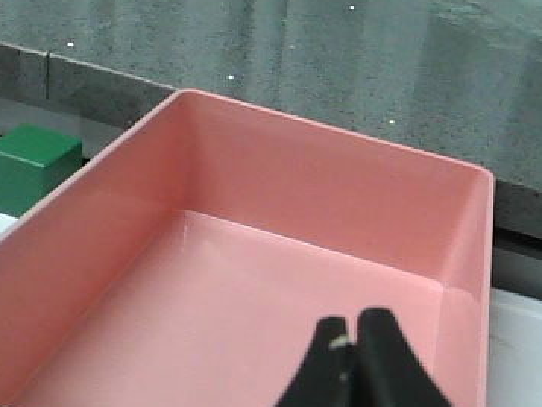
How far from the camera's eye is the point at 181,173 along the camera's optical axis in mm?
568

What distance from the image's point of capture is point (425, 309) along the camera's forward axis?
20.87 inches

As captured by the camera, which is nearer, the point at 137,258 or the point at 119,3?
the point at 137,258

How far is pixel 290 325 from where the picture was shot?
496 mm

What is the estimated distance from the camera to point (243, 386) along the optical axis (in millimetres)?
443

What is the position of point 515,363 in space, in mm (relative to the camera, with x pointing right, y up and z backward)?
(167, -110, -500)

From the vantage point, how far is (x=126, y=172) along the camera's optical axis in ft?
1.590

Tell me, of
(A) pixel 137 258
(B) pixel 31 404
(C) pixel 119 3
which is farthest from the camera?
(C) pixel 119 3

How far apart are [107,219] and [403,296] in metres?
0.214

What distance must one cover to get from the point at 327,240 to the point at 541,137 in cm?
20.7

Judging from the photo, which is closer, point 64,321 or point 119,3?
point 64,321

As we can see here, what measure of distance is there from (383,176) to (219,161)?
0.408 feet

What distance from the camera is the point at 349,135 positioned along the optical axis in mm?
522

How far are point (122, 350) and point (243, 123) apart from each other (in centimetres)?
18.0

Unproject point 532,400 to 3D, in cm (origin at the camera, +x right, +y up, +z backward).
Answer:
(16.9, -12.7, -47.3)

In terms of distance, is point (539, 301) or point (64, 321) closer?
point (64, 321)

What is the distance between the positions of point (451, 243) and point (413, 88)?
7.32 inches

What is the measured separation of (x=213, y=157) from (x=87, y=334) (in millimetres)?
164

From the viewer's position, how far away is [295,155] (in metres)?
0.543

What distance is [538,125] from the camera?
631 millimetres

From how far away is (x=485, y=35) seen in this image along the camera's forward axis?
861mm

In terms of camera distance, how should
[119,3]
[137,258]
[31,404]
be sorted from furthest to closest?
[119,3], [137,258], [31,404]

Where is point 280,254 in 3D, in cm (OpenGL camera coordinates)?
(0.7, -3.8, -56.4)
